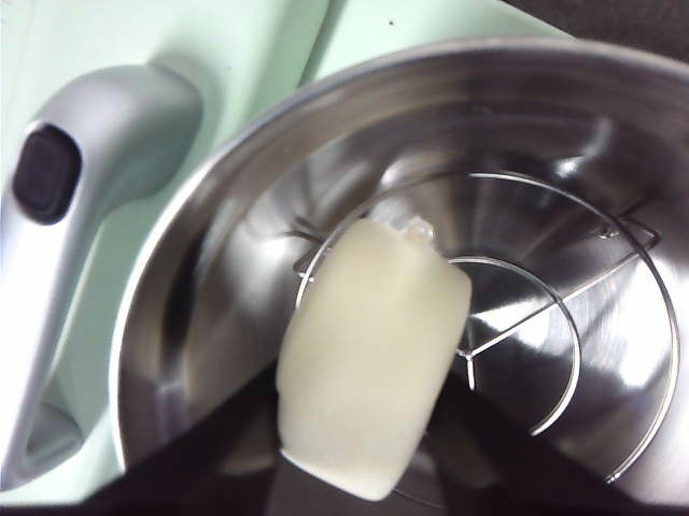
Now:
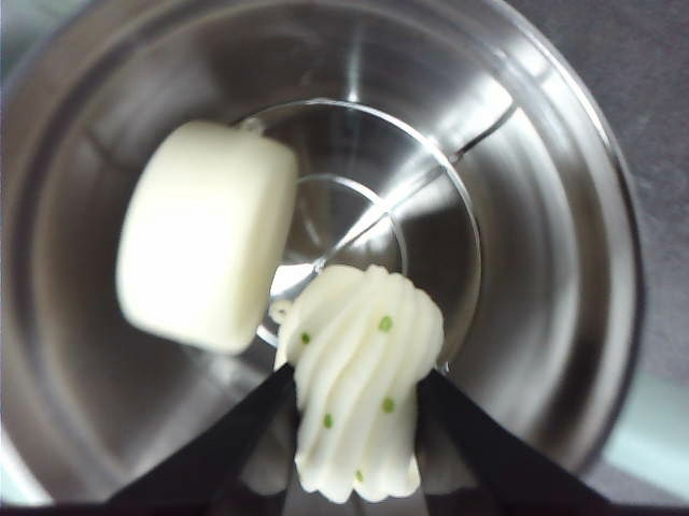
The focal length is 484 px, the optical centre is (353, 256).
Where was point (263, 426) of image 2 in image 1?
on the gripper
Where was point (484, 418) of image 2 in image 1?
on the gripper
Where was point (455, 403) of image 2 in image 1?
on the gripper
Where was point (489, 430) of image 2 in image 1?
on the gripper
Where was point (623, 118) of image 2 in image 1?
out of view
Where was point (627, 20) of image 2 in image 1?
out of view
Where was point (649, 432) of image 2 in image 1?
out of view
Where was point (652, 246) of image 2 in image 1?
out of view
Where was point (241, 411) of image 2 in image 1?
on the gripper
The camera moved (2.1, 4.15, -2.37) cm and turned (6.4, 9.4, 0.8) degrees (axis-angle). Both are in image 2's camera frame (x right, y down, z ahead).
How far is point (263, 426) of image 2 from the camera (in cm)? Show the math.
In image 1: it moves with the camera, so can't triangulate
Depth by eye ~ 8.8 cm
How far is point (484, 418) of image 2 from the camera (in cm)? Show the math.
In image 1: it moves with the camera, so can't triangulate
Depth by eye ~ 8.9 cm
